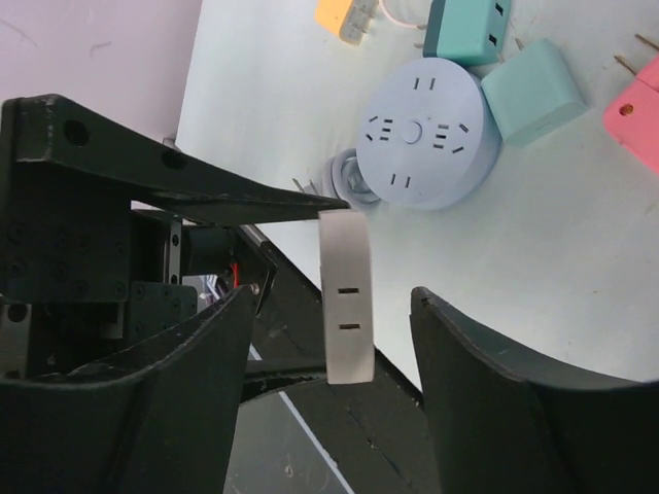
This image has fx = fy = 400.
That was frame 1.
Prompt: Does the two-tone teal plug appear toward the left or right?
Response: Right.

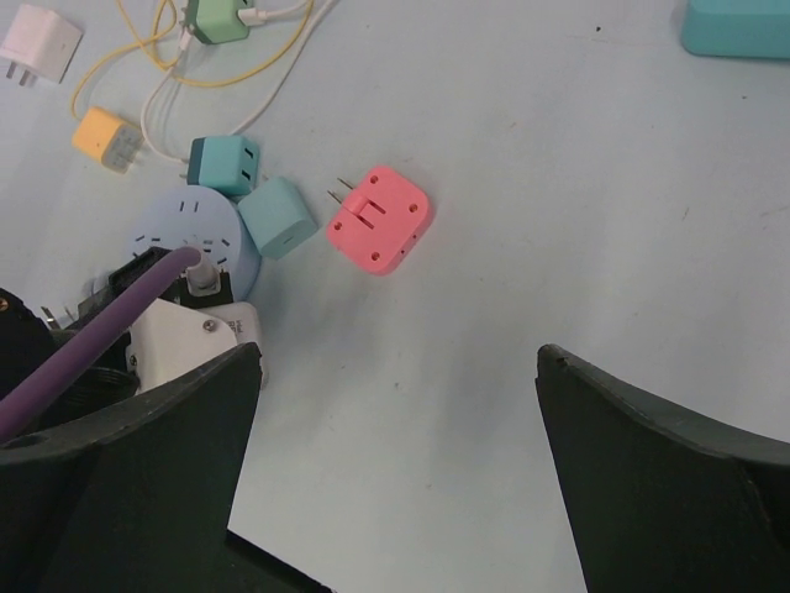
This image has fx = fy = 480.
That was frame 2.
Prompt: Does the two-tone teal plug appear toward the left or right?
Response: Left.

